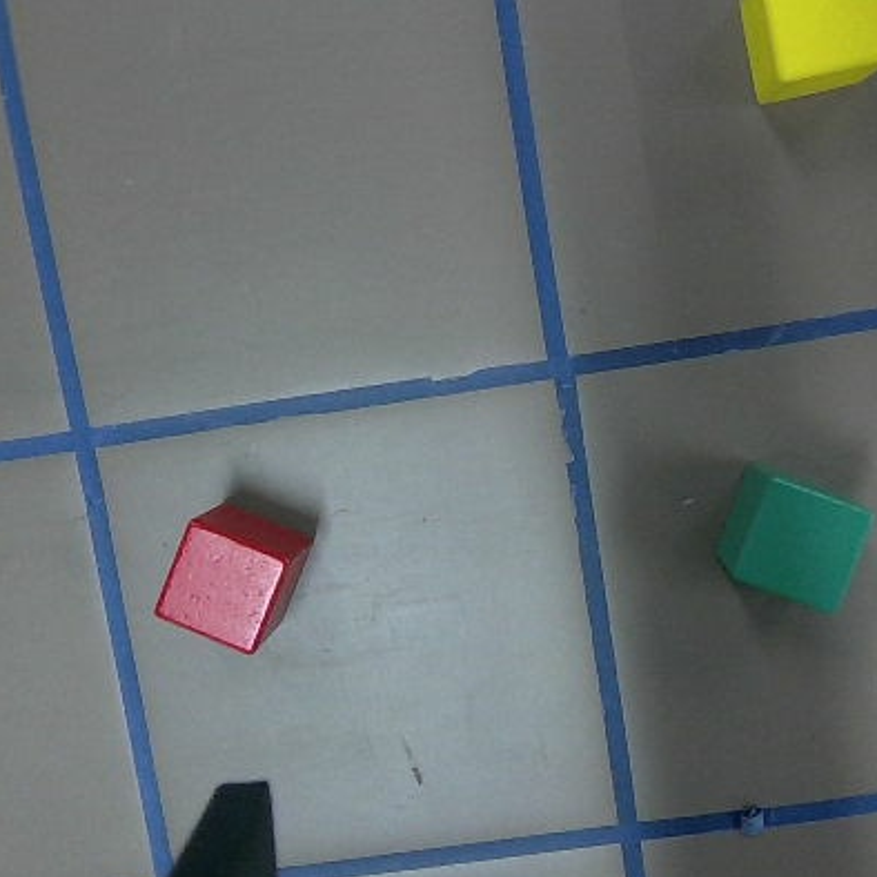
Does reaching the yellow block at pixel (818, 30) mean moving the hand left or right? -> right
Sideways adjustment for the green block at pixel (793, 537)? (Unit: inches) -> right by 4.5
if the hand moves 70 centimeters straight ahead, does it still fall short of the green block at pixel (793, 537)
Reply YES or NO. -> NO
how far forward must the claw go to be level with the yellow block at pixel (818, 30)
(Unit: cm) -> 29.6
